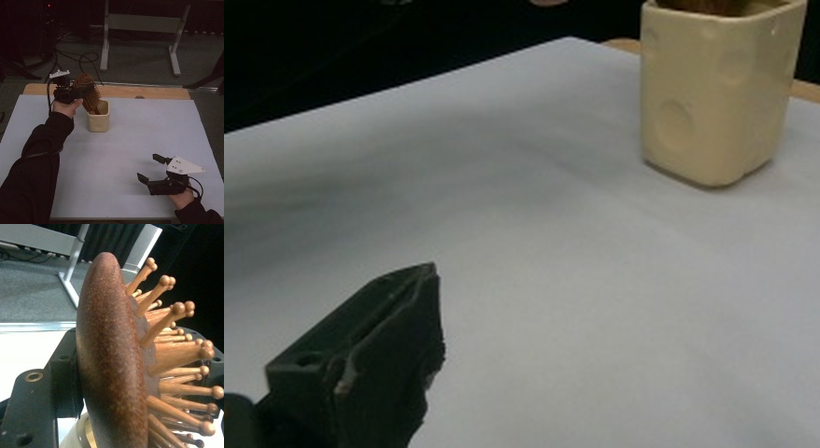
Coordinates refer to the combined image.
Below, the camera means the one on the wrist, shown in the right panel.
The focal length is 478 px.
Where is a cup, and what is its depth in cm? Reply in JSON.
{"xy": [720, 88], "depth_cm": 27.8}
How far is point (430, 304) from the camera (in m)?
0.09
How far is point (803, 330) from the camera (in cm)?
22.6
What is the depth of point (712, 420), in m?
0.19
